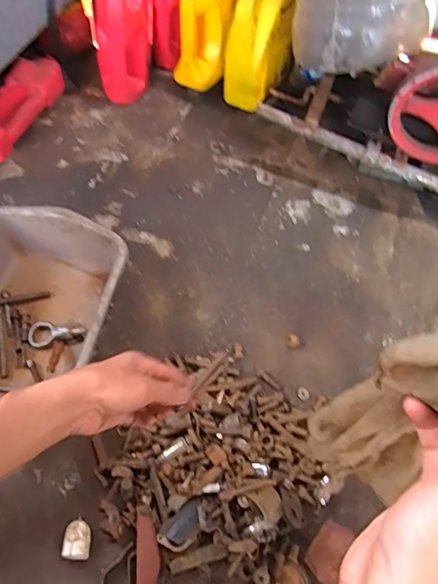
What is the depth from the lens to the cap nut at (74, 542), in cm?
65.3
